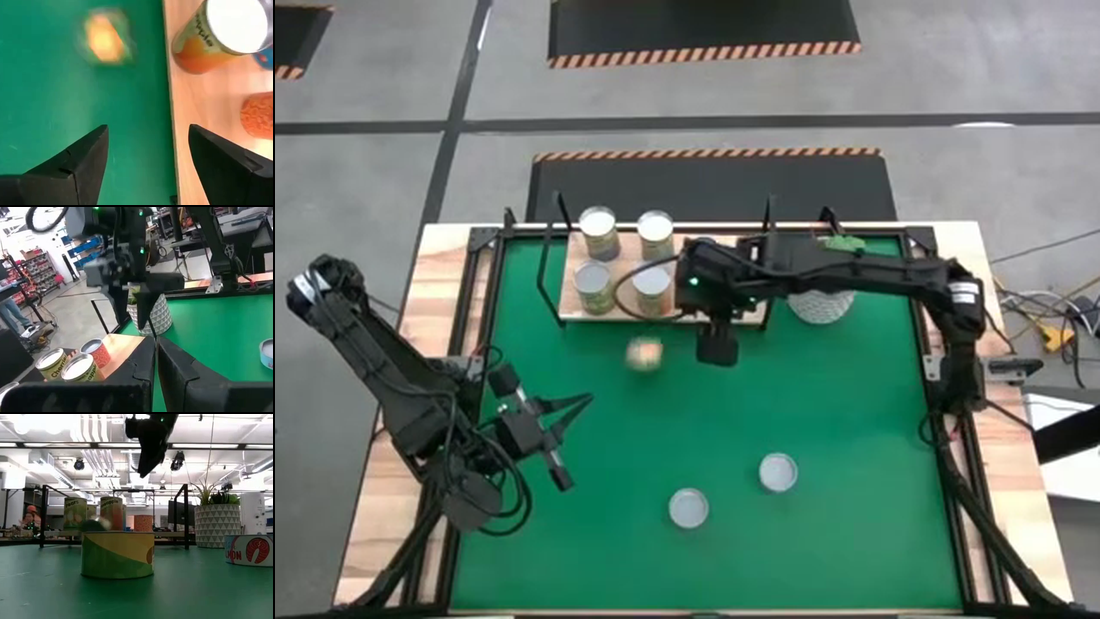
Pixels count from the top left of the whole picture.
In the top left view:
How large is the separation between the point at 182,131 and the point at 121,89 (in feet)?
0.354

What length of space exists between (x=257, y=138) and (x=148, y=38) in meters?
0.212

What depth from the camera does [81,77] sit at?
0.284 metres

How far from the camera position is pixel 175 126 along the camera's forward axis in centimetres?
25.4

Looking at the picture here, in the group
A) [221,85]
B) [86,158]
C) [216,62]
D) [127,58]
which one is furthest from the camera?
[127,58]

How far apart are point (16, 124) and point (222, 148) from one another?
28.2cm

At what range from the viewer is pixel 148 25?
0.300 meters

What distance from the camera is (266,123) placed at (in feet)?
0.721

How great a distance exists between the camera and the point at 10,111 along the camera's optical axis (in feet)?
0.885

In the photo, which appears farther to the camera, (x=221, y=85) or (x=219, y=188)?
(x=221, y=85)

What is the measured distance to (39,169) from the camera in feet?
0.197

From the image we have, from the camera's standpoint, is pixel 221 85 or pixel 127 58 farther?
pixel 127 58

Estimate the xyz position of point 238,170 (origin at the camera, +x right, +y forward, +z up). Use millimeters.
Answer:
(35, 65, -23)

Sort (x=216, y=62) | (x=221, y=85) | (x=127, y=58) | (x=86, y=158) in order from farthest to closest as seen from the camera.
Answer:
(x=127, y=58) > (x=221, y=85) > (x=216, y=62) > (x=86, y=158)

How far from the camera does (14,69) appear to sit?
273 mm

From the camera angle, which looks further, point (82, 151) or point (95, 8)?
point (95, 8)

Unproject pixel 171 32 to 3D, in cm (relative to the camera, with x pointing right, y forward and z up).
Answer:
(4.7, 26.1, 9.5)

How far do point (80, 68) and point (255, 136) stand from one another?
263mm

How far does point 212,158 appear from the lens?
0.082 meters

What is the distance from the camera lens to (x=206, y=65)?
213 mm

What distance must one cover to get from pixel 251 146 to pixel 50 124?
0.931ft

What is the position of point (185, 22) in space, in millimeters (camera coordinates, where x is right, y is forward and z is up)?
(67, 263, 110)

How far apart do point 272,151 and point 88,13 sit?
331 millimetres
